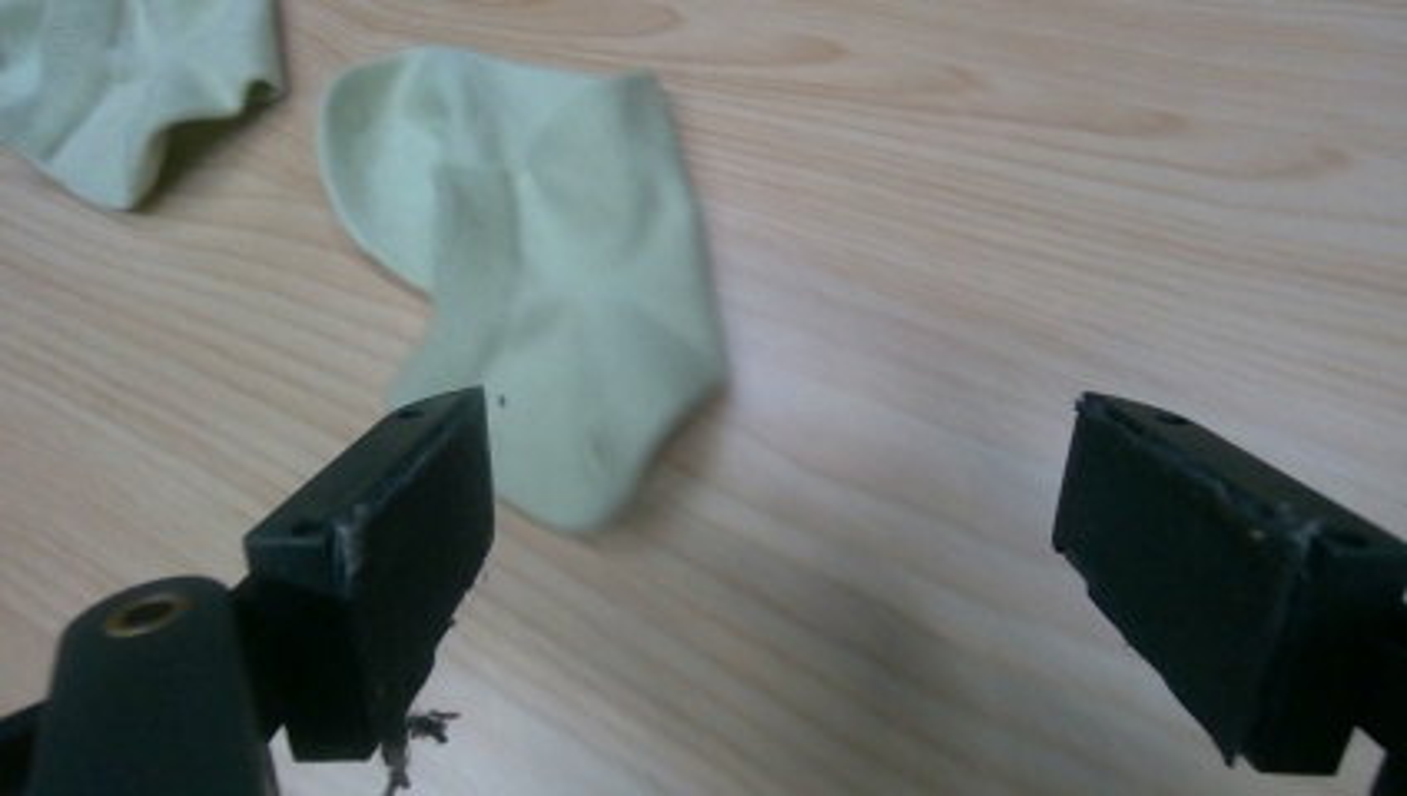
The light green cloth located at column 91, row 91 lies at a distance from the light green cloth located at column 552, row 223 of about 17.0 cm.
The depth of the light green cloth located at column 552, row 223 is 18.5 cm.
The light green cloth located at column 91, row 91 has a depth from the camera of 22.8 cm.
